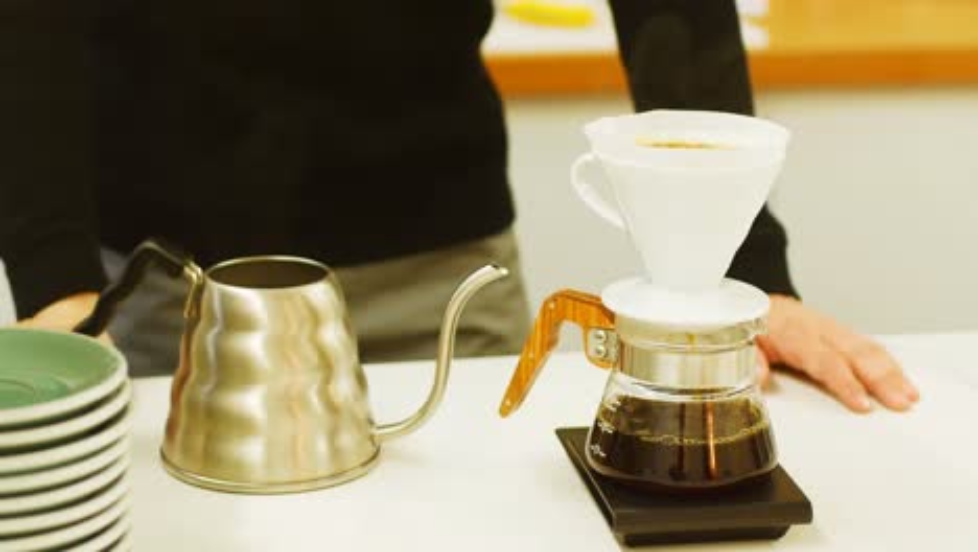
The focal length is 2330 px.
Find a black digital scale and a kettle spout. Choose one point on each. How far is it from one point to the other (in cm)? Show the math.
Black digital scale: at (690, 511), depth ~ 138.9 cm
Kettle spout: at (446, 350), depth ~ 148.8 cm
Offset across the image ~ 17.4 cm
Depth offset = 148.8 - 138.9 = 9.9 cm
Straight-line distance = sqrt(offset across the image**2 + depth offset**2) = sqrt(17.4**2 + 9.9**2) = 20.0 cm
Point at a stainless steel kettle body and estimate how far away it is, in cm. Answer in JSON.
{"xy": [281, 377], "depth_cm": 145.4}
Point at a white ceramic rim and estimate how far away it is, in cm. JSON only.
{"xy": [686, 306], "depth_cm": 139.6}
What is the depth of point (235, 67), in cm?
189.6
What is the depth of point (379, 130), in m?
1.937
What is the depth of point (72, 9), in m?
1.871
